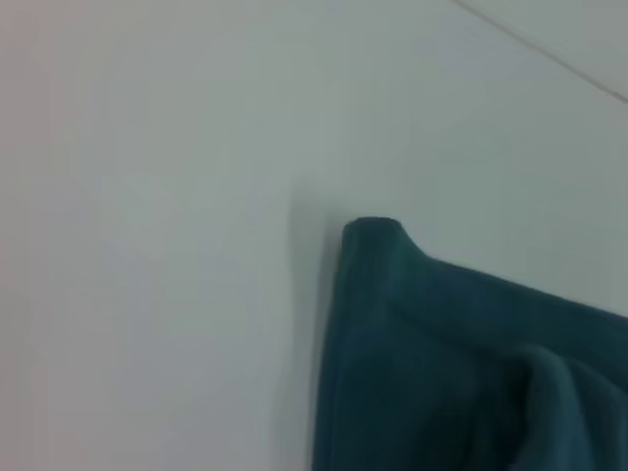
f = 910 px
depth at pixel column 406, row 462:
0.222 m
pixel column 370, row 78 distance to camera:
0.281 m
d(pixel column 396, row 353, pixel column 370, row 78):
0.092 m
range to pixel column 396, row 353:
0.234 m
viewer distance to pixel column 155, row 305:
0.213 m
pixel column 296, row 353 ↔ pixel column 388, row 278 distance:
0.034 m
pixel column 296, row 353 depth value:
0.227 m
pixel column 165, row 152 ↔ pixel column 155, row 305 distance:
0.042 m
